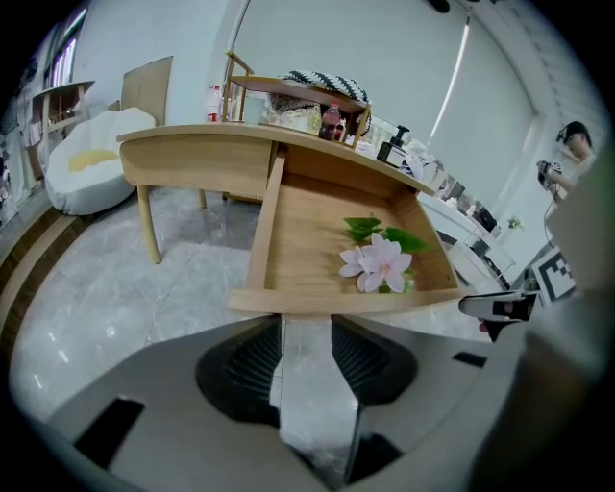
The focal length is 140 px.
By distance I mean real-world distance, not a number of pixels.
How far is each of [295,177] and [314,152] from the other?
7.1 cm

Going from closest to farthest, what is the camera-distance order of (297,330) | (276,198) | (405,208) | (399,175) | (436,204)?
(276,198), (399,175), (405,208), (297,330), (436,204)

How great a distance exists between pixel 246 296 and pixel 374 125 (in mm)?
1588

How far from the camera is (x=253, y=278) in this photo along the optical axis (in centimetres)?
11.3

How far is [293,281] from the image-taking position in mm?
187

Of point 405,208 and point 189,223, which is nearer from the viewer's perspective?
point 405,208

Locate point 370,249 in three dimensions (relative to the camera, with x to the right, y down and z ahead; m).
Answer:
(0.080, 0.005, 0.175)

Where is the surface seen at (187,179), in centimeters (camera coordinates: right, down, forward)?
(-25.7, -14.4, 24.6)

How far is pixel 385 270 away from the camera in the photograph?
0.148 metres

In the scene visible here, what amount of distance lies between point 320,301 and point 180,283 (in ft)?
1.764

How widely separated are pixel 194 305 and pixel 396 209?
26.05 inches

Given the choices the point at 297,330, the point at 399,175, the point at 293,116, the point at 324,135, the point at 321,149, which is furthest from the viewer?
the point at 293,116

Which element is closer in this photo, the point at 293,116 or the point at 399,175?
the point at 399,175

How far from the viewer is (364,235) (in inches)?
9.63

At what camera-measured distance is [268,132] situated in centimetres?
18.8

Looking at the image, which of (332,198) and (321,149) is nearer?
(321,149)

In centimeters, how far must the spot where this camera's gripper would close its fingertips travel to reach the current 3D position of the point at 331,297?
1.9

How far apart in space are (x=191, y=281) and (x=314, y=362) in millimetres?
475

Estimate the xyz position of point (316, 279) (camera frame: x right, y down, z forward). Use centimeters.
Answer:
(1.3, 4.6, 19.5)

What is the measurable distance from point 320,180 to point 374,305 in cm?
31.2

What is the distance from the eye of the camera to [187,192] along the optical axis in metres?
0.770

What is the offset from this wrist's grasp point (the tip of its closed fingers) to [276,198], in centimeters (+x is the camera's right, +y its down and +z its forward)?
(-4.6, -11.2, 6.4)

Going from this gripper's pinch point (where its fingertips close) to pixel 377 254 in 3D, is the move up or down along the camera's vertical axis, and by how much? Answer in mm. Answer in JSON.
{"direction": "up", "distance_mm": 43}

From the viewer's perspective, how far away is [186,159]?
0.217m

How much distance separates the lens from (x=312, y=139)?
201mm

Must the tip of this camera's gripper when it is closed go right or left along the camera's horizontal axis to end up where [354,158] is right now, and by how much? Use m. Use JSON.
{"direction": "right", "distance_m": 0.074}

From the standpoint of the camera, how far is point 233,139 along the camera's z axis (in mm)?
210
